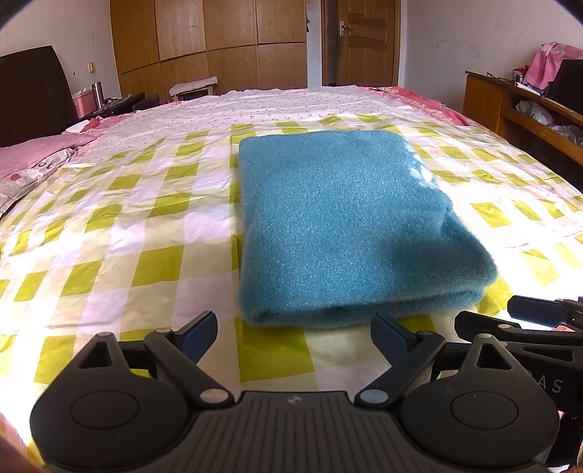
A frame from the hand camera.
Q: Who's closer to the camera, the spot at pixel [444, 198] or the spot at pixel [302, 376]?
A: the spot at pixel [302, 376]
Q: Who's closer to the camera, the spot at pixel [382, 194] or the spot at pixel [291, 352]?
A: the spot at pixel [291, 352]
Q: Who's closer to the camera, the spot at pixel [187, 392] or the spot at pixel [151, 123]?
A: the spot at pixel [187, 392]
